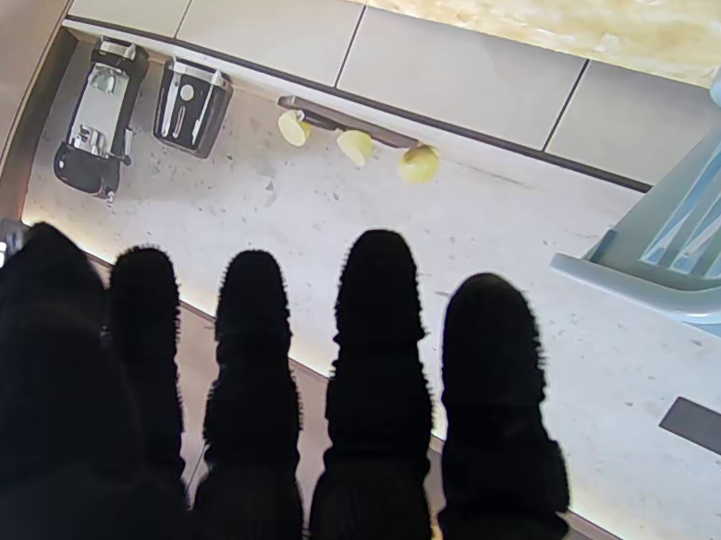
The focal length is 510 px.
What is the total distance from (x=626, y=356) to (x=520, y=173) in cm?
21.5

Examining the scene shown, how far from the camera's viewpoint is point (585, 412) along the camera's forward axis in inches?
22.22

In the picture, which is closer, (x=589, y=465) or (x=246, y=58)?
(x=589, y=465)

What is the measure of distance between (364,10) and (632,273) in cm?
44.2

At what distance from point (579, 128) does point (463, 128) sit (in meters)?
0.111

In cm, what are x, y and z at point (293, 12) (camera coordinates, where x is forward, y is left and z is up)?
(62.3, 8.4, 31.0)

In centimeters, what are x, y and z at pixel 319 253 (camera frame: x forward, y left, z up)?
(62.8, 5.4, 2.0)

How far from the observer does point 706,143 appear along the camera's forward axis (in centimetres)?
33.1

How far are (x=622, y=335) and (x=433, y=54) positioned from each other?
0.357 metres

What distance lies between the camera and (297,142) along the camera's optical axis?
0.627 metres

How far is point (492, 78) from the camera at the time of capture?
58.1 cm

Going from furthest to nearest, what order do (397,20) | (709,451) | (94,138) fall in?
(94,138) → (397,20) → (709,451)

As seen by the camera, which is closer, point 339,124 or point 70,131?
point 339,124

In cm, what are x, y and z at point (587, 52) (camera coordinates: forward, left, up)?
(52.7, -20.8, 20.3)

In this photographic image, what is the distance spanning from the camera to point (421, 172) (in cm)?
59.9

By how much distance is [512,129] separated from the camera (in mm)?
575

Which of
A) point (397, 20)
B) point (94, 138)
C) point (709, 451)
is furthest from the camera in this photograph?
point (94, 138)

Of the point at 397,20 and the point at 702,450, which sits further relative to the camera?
the point at 397,20

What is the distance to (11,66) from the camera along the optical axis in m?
0.751

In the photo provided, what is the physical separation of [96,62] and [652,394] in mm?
794

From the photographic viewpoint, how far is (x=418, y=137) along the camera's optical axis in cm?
59.4

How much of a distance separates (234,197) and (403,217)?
220mm

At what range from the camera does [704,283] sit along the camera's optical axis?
0.932 ft
